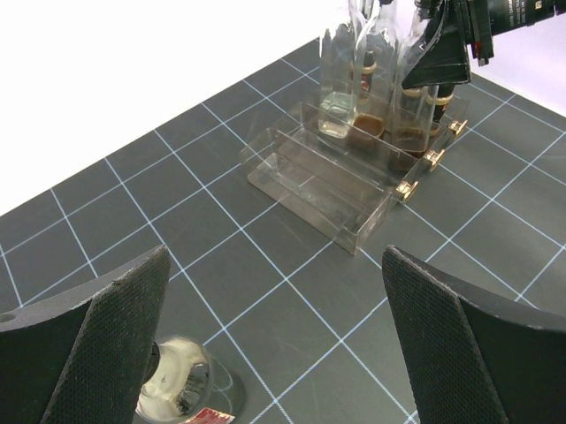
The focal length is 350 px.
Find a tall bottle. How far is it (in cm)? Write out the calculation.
Position in the image: (378, 40)
Edge pixels: (355, 64), (396, 69)
Span in the image = sqrt((396 - 355)^2 + (69 - 64)^2) = 41 px
Real span ≈ 5.6 cm
Distance from the camera = focal length * real span / span in the image = 350 * 5.6 / 41 = 47.8 cm
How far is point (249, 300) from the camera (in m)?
0.467
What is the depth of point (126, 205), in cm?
57.3
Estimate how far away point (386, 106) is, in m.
0.517
